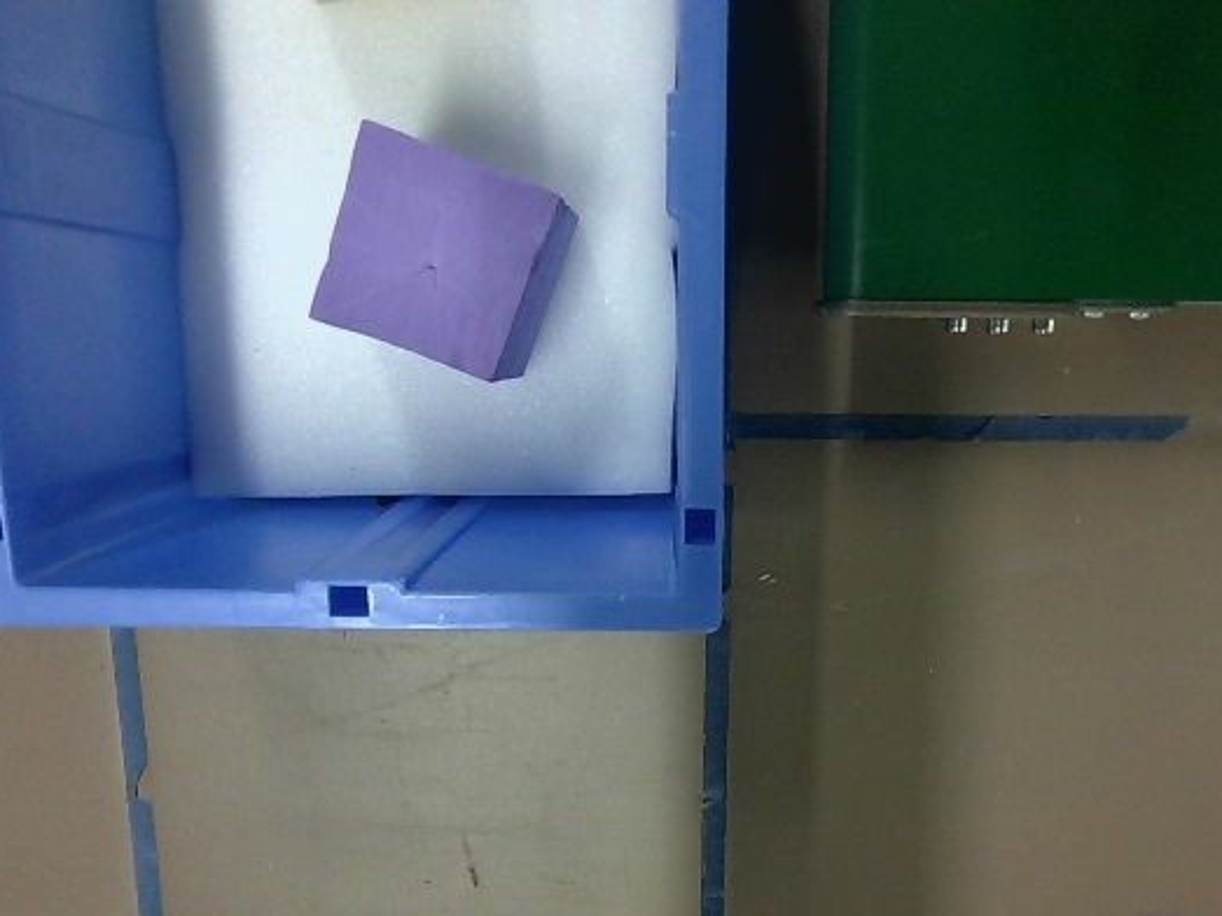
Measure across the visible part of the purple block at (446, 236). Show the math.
Real size: about 5.8 cm
Endpoints: (407, 349), (473, 162)
Size in the image = sqrt((473 - 407)^2 + (349 - 162)^2) = 198 px
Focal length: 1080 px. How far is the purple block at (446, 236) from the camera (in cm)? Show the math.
Depth = focal length * real size / size in the image = 1080 * 5.8 / 198 = 31.6 cm
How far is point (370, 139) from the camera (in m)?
0.31
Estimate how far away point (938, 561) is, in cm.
43.9
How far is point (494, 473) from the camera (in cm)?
39.2
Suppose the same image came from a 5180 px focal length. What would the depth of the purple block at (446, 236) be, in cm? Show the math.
Depth = focal length * real size / size in the image = 5180 * 5.8 / 198 = 151.7 cm
